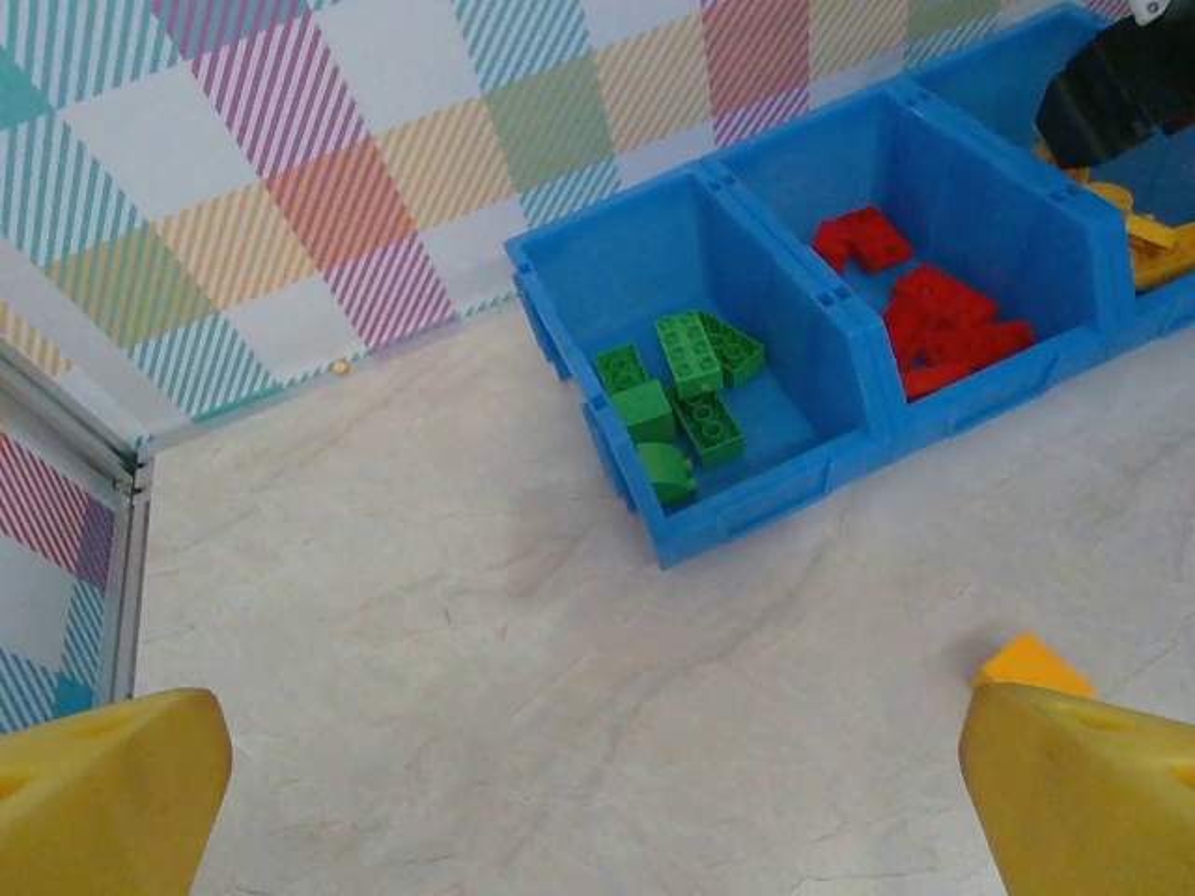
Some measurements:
Prompt: I need the width of the small green plastic lego brick @ (x=691, y=355).
Response: ~1.2 inches

Prompt: Which has the lower depth value, the yellow lego @ (x=1027, y=661) or the small green plastic lego brick @ (x=691, y=355)?
Response: The yellow lego

Prompt: Give me the range from the camera to the blue tray.
Response: ~19.8 inches

Prompt: Taking depth into account, what's the distance between the small green plastic lego brick @ (x=691, y=355) and the blue tray @ (x=927, y=148)?
Response: ~8.6 inches

